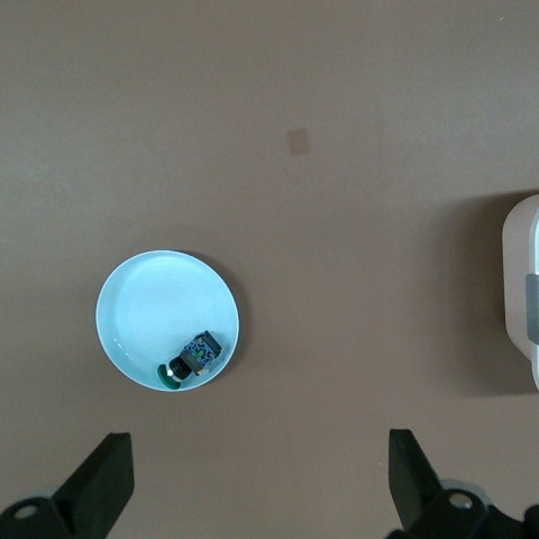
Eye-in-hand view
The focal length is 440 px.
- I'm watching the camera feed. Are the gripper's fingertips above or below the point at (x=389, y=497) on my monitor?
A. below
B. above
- B.
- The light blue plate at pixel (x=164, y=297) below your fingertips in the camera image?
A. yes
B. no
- B.
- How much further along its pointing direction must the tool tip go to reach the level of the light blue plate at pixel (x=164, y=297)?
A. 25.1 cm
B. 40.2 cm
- B.
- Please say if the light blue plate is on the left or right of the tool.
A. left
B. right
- A.
